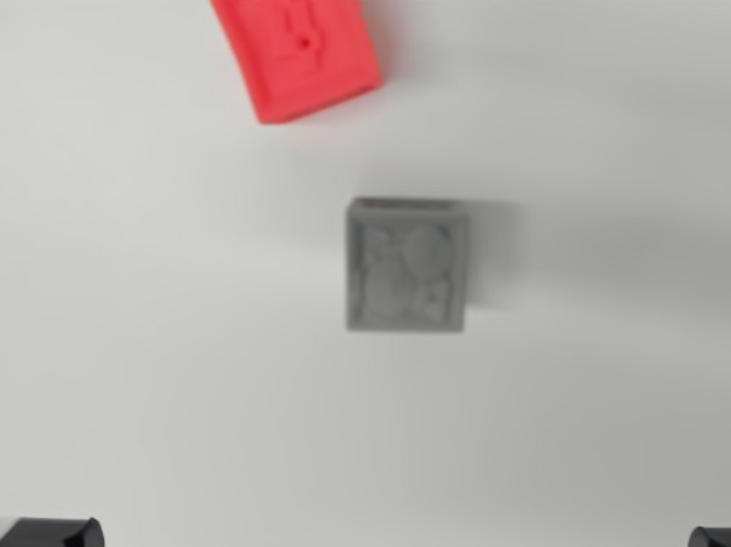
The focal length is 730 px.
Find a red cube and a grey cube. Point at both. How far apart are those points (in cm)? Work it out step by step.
Red cube: pixel (304, 51), depth ≈ 29.9 cm
Grey cube: pixel (407, 245), depth ≈ 32.1 cm
Offset across the image ≈ 8.6 cm
Depth offset = 32.1 - 29.9 = 2.2 cm
Total distance = sqrt(offset across the image^2 + depth offset^2) = sqrt(8.6^2 + 2.2^2) = 8.9 cm
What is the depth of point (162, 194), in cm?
36.5
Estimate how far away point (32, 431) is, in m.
0.40
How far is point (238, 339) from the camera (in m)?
0.38
